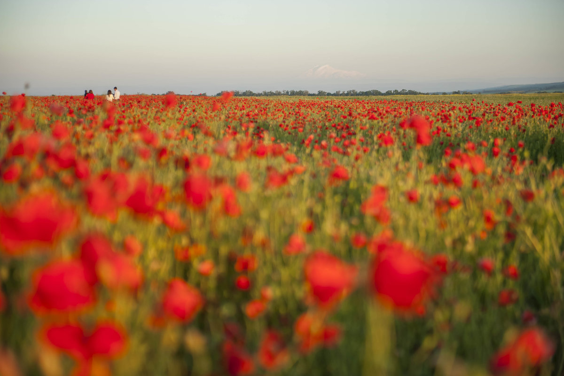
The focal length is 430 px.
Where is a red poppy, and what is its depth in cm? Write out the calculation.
Pixel: (401, 277)
Opposite edges: (383, 249), (420, 307)
Size in pixels = √((420 - 383)² + (307 - 249)²) = 69 px
Actual size ≈ 6.4 cm
Distance from the camera = focal length × actual size / size in pixels = 430 × 6.4 / 69 = 39.9 cm
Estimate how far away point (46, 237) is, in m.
0.459
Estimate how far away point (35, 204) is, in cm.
46.0
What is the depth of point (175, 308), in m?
0.502
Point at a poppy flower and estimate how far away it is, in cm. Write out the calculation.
Pixel: (86, 343)
Opposite edges: (42, 340), (126, 345)
Size in pixels = √((126 - 42)² + (345 - 340)²) = 84 px
Actual size ≈ 7.6 cm
Distance from the camera = focal length × actual size / size in pixels = 430 × 7.6 / 84 = 38.9 cm
